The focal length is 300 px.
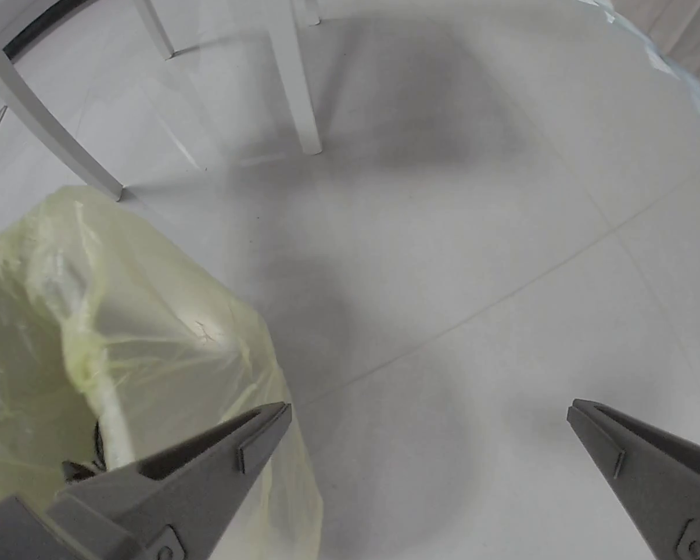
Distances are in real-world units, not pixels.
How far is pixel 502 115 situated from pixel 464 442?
1.535ft

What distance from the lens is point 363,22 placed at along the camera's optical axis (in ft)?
1.645

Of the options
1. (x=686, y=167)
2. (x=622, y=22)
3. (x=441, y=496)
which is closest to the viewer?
(x=441, y=496)

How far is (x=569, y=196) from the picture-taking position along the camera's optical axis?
341mm

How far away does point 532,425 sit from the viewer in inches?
10.75

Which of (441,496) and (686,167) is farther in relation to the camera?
(686,167)

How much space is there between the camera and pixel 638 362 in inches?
10.45

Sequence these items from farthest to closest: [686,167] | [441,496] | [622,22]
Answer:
[622,22], [686,167], [441,496]

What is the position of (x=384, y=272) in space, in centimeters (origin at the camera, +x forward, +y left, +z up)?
(34.3, -3.9, 0.9)

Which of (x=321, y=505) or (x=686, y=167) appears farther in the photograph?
(x=686, y=167)

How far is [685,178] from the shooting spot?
1.059 feet

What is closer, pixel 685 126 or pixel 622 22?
pixel 685 126

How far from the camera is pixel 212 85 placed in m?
0.481

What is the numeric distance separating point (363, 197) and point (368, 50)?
32.6 centimetres

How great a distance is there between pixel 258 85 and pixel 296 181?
23.3 cm

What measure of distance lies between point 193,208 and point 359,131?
25.5 cm

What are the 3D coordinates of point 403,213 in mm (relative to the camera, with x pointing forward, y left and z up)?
(361, -64, 82)

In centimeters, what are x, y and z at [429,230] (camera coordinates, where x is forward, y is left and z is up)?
(35.1, -9.5, 6.0)

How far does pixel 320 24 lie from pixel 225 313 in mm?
602

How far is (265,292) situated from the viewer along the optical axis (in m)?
0.354

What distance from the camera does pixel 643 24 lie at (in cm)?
42.7

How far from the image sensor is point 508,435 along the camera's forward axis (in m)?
0.275

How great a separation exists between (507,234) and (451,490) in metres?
0.305
